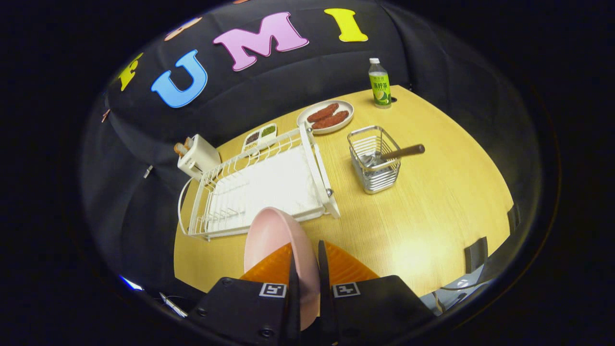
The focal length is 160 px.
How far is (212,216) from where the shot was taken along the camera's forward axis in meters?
0.415

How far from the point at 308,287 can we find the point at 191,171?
1.999 ft

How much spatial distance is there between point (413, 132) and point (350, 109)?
233 millimetres

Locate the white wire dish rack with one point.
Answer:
(259, 187)

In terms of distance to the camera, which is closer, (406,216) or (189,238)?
(406,216)

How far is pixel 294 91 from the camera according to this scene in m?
0.609

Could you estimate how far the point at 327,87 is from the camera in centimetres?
62.1

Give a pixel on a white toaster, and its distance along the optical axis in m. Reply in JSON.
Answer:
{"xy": [197, 156], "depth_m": 0.458}

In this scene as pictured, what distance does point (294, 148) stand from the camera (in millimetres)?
466

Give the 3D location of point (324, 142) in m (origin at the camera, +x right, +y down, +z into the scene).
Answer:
(0.038, -0.122, 0.448)

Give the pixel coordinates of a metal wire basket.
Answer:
(375, 164)

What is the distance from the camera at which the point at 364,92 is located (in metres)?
0.562

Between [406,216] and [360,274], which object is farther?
[406,216]

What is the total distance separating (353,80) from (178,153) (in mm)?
865

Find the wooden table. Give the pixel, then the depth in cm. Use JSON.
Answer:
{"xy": [432, 206], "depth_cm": 22.3}

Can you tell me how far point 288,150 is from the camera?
1.548ft

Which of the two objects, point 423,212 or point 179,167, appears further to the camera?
point 179,167

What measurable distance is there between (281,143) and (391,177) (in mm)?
371

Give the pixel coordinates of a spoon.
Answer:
(396, 153)

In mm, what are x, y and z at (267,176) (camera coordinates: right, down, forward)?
(-125, -11, 436)

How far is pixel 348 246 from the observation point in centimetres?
24.5

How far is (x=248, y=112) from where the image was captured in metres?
0.645

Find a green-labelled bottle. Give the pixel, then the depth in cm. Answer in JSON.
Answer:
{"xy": [379, 84], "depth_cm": 36.0}
